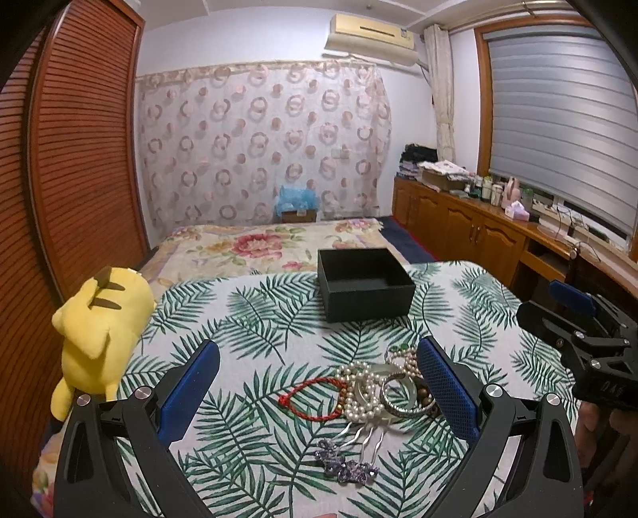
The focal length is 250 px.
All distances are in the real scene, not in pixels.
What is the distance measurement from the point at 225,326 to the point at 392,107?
245.0cm

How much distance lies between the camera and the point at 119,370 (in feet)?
1.214

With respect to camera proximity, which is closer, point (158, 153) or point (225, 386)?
point (225, 386)

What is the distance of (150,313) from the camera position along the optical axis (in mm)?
578

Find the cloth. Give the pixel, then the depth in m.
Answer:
[247,319], 0.356 m

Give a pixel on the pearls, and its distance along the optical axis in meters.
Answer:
[359,393], 0.237 meters

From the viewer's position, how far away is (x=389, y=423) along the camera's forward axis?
213 millimetres

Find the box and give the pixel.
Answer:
(365, 285)

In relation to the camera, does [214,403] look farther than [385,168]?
No

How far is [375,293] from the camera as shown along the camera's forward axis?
32.8cm

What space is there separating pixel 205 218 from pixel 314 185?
1.056m

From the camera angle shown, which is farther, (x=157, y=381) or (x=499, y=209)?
(x=499, y=209)

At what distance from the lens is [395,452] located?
0.183 metres

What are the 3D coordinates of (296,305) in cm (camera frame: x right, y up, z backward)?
(-3.7, -5.5, -38.6)

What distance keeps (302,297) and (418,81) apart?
8.679ft

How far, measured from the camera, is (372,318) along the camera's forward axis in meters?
0.352

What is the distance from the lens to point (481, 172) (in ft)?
5.305

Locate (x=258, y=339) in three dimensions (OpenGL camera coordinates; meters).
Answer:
(-0.084, -0.093, -0.320)

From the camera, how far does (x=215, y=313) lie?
36.2cm

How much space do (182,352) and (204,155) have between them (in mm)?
2039
